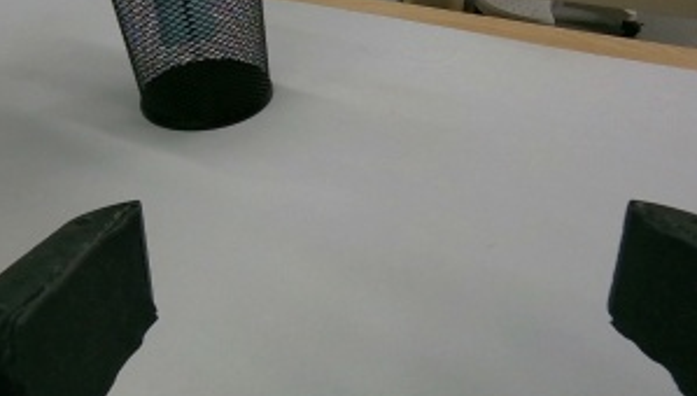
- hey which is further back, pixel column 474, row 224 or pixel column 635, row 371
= pixel column 474, row 224
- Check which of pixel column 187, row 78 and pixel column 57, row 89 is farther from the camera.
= pixel column 57, row 89
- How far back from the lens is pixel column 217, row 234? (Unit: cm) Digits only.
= 22.3
